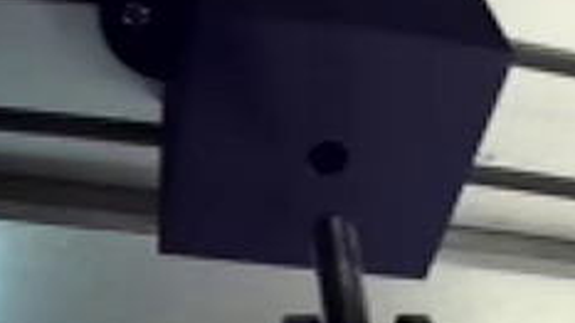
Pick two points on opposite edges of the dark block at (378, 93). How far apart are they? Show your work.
Real span ≈ 7.5 cm
Endpoints: (176, 71), (492, 106)
Span in the image = √((492 − 176)² + (106 − 71)²) = 318 px
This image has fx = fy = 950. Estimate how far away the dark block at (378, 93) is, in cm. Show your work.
Distance = focal length × real span / span in the image = 950 × 7.5 / 318 = 22.4 cm
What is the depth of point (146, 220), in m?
0.320
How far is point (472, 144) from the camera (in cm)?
22.3
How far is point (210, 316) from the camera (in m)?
0.351
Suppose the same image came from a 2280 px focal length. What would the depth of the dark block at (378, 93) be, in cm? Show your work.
Distance = focal length × real span / span in the image = 2280 × 7.5 / 318 = 53.8 cm
